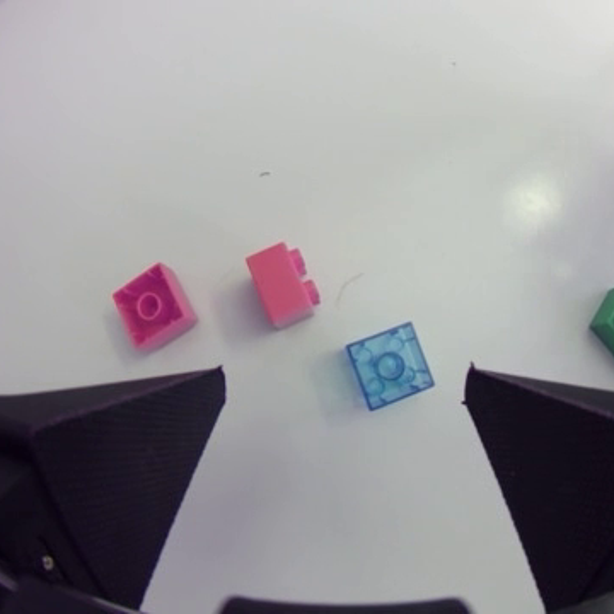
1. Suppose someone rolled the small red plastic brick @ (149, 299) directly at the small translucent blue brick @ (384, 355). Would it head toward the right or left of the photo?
right
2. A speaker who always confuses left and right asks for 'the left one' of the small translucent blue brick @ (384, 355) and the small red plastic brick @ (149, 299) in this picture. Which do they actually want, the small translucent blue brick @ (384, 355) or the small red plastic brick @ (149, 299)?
the small translucent blue brick
